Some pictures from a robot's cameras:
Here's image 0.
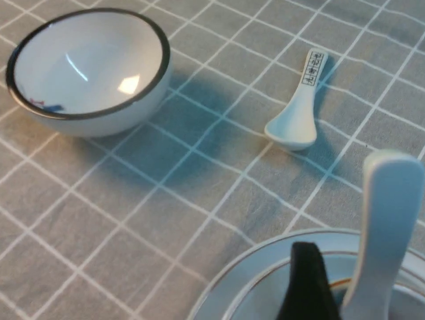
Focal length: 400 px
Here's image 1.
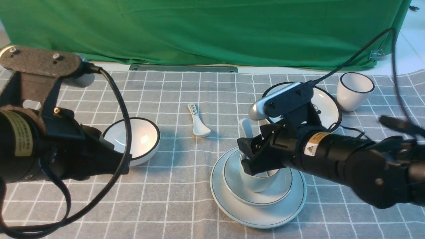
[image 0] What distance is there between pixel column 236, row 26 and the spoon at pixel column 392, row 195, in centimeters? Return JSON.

{"estimate_cm": 29.8}

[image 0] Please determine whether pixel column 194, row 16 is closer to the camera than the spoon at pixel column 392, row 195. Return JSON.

{"estimate": false}

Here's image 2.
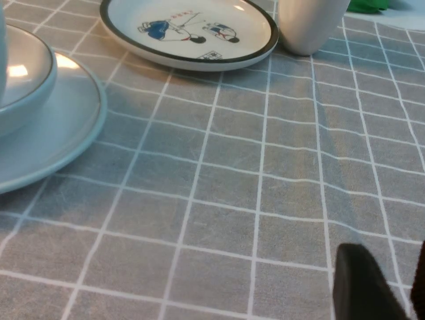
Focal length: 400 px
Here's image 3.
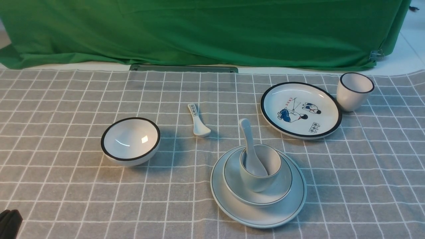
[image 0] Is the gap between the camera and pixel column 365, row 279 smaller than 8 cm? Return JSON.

{"estimate": false}

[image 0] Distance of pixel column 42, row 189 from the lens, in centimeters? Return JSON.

{"estimate_cm": 29.6}

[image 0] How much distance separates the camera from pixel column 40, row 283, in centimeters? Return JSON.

{"estimate_cm": 25.8}

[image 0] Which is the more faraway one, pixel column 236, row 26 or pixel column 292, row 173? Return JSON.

{"estimate": "pixel column 236, row 26"}

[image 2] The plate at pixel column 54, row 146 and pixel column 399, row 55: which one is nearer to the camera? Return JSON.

{"estimate": "plate at pixel column 54, row 146"}

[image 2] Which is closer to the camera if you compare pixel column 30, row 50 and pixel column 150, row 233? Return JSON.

{"estimate": "pixel column 150, row 233"}

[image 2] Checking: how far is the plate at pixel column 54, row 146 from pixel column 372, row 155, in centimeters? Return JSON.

{"estimate_cm": 25.8}

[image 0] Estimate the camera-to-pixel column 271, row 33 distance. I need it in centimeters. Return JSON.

{"estimate_cm": 36.9}

